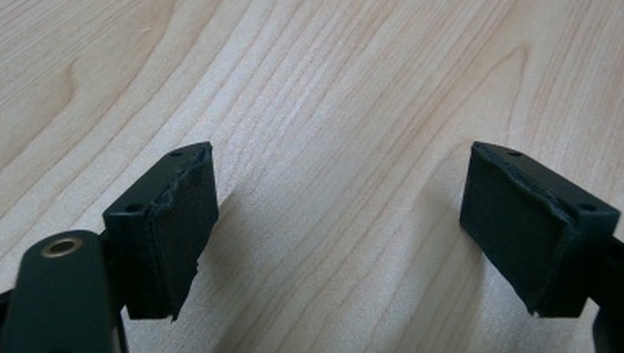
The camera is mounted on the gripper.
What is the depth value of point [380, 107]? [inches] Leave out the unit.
4.7
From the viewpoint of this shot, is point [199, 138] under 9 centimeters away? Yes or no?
no
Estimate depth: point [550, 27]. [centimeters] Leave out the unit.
13.4
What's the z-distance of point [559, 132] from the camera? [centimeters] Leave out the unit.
11.5
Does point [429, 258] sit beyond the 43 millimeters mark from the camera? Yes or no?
yes
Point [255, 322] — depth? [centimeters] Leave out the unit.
9.2
